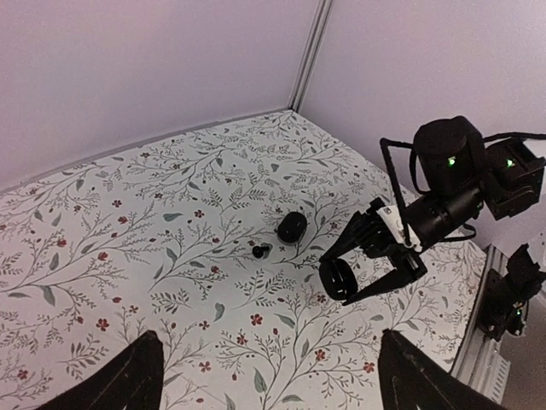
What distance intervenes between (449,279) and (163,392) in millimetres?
577

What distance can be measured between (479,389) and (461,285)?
219mm

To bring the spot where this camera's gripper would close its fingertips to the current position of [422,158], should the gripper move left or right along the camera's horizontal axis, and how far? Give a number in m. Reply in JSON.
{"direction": "right", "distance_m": 0.151}

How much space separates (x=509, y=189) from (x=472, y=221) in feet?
1.65

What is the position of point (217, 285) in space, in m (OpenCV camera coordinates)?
(-0.073, 0.115, 0.382)

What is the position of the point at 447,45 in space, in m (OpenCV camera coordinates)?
(0.425, -0.373, 0.542)

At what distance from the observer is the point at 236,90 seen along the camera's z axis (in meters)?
0.71

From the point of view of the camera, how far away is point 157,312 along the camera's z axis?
0.33 meters

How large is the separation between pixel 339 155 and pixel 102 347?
65.7 cm

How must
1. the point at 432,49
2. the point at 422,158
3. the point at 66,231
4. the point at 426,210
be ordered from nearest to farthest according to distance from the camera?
the point at 422,158 < the point at 426,210 < the point at 66,231 < the point at 432,49

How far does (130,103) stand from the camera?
0.52m

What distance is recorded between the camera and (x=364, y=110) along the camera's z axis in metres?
0.77

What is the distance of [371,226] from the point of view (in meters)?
0.23

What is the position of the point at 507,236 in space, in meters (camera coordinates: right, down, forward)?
(0.624, 0.092, 0.589)

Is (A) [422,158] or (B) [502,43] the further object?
(B) [502,43]

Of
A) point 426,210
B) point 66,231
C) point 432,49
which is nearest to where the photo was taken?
point 426,210

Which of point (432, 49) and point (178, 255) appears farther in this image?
point (432, 49)

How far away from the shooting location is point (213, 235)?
0.44m

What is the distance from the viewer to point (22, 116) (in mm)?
358

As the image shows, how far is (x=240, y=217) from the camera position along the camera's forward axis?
486mm

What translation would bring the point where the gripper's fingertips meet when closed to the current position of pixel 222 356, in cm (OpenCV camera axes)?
(-5.8, 13.3, 21.6)

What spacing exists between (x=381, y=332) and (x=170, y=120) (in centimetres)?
59.3

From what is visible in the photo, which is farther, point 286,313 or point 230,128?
point 230,128

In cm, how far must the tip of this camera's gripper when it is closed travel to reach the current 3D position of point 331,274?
24.1

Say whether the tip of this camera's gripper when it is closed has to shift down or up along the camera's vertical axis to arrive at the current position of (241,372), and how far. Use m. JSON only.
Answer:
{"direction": "down", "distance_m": 0.149}

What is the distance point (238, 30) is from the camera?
0.59 meters

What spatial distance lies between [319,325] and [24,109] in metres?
0.58
